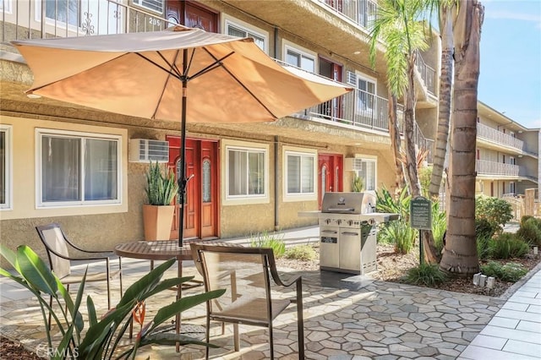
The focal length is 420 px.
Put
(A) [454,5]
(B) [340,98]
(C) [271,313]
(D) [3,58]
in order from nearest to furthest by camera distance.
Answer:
(C) [271,313]
(D) [3,58]
(A) [454,5]
(B) [340,98]

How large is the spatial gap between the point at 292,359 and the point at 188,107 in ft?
11.0

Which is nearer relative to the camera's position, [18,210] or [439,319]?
[439,319]

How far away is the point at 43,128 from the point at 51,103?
573 millimetres

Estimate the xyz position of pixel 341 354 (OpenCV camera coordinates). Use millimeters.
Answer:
(650, 1606, 3871)

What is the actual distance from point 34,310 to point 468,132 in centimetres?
666

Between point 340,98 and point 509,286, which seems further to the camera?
point 340,98

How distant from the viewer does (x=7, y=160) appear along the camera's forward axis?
7363 mm

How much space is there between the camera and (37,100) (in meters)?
7.46

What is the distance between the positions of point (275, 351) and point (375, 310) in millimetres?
1793

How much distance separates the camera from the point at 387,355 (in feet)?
12.7

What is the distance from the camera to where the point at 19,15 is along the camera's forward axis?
7.06 m

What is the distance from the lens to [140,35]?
3.57 metres

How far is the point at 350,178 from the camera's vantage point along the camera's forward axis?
56.5ft

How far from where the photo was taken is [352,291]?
6.12 metres

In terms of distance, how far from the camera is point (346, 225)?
6.92 metres

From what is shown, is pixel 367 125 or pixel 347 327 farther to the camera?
pixel 367 125

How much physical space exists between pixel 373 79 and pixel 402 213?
968 centimetres

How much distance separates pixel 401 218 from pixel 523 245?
2543 mm

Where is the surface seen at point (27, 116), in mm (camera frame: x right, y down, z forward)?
(-4394, -1154, 7605)

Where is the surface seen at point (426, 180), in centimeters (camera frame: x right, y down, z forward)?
(544, 1, 1468)

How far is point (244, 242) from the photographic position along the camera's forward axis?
10.5m

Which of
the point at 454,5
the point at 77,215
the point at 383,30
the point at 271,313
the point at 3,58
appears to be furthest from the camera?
the point at 383,30
